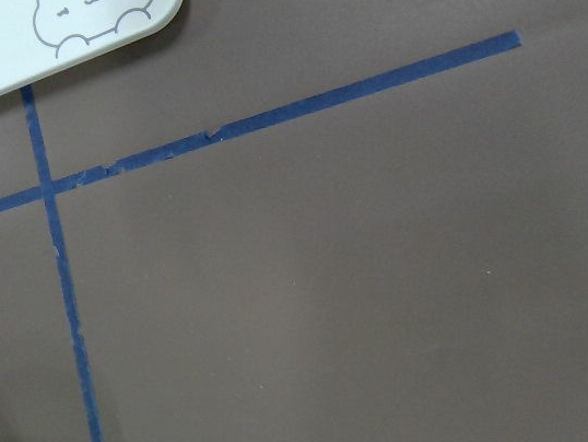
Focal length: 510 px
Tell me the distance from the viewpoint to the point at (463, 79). 294 millimeters
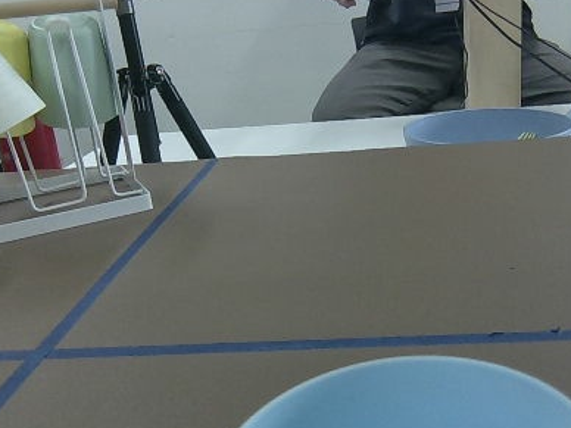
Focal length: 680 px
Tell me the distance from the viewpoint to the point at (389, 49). 1579 millimeters
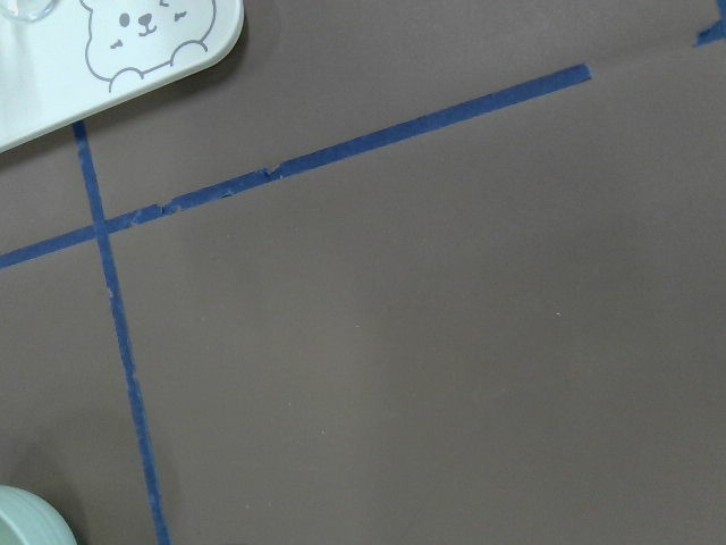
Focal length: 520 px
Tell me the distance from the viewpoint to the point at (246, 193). 337 millimeters
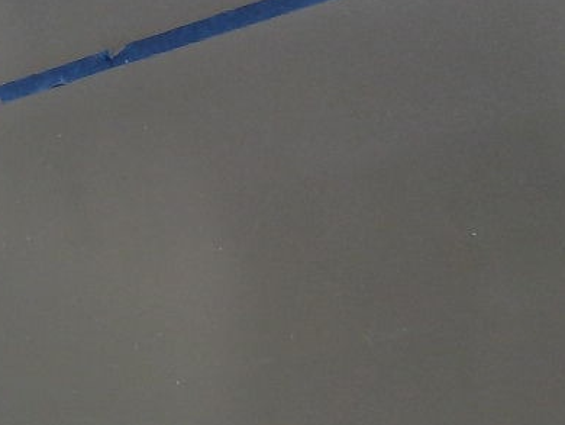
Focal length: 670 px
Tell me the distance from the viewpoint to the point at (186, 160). 326 millimeters
